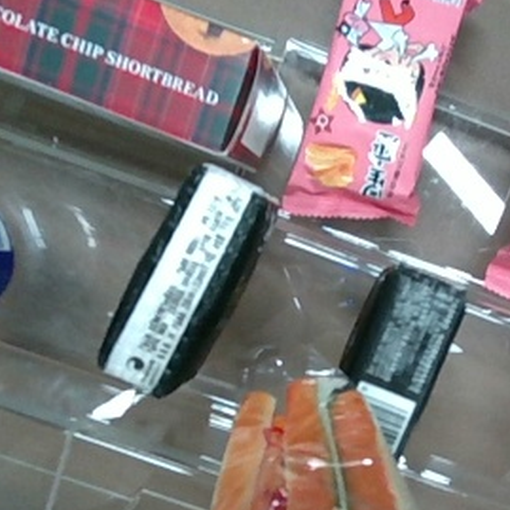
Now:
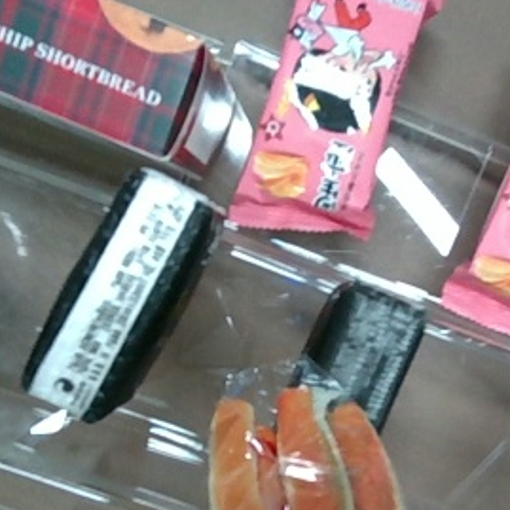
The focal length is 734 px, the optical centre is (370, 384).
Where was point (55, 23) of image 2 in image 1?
[123, 32]
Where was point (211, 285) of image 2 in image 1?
[267, 270]
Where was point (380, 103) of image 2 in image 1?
[423, 94]
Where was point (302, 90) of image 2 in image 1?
[349, 84]
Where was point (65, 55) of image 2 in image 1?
[132, 61]
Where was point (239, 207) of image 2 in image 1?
[292, 197]
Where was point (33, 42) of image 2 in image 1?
[103, 50]
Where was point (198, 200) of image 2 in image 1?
[253, 191]
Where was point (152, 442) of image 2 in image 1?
[213, 418]
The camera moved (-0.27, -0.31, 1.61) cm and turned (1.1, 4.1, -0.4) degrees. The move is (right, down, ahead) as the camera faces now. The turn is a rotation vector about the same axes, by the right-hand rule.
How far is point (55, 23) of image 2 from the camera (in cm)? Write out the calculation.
Match in image 1: (123, 32)
Lens distortion: small
Without the rotation = (123, 32) rotated by (-1.1, -4.1, 0.4) degrees = (68, 38)
Parallax in y = 38 − 23 = 15 px
Pixels from centre = 38 − 384 = -346 px
Depth = (focal length × move down − pixels from centre × move ahead) ÷ parallax = (734 × (-0.31) − (-346) × 1.61) ÷ 15 = (-227.54 − (-557.06)) ÷ 15 = 329.52 ÷ 15 = 22.0 cm
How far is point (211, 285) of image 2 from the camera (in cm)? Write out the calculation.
Match in image 1: (267, 270)
Lens distortion: small
Without the rotation = (267, 270) rotated by (-1.1, -4.1, 0.4) degrees = (214, 282)
Parallax in x = 214 − 211 = 3 px, too small to triangulate
Depth by eye ≈ 34.1 cm
